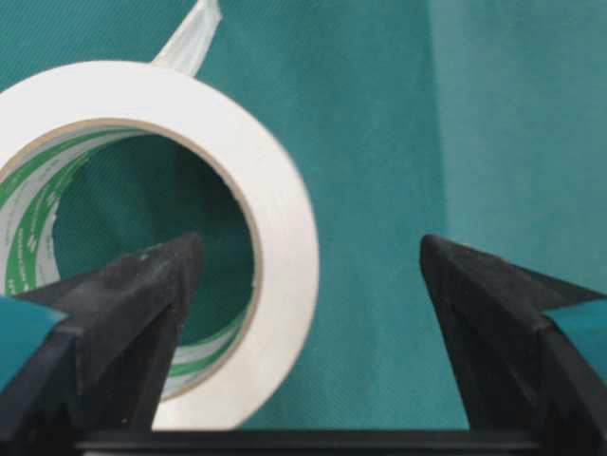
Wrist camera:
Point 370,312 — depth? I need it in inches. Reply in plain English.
Point 370,312 lies at roughly 8.7 in from the camera.
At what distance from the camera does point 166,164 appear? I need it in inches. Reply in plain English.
From the lens, point 166,164 is about 8.1 in away.
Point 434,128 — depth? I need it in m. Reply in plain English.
The distance between the lens and point 434,128 is 0.224 m.
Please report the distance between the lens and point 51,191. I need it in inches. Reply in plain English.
The z-distance from the camera to point 51,191 is 7.5 in.
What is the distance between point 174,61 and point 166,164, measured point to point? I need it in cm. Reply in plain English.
distance from point 174,61 to point 166,164 is roughly 3.5 cm
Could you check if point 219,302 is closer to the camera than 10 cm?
no
